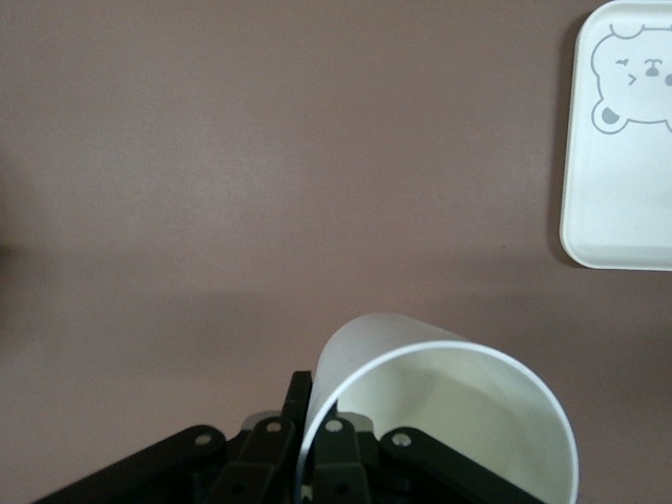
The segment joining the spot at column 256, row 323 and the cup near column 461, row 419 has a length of 23.4 centimeters.
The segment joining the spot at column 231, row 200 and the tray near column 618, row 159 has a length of 34.2 centimeters.
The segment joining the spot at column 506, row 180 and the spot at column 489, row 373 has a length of 23.5 centimeters.
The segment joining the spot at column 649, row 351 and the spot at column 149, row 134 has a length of 49.3 centimeters.
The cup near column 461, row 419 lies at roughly 18.4 centimeters from the camera.
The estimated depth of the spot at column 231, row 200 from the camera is 36.7 centimeters.
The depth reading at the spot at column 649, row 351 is 36.7 centimeters.
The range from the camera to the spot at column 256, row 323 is 37.7 centimeters.
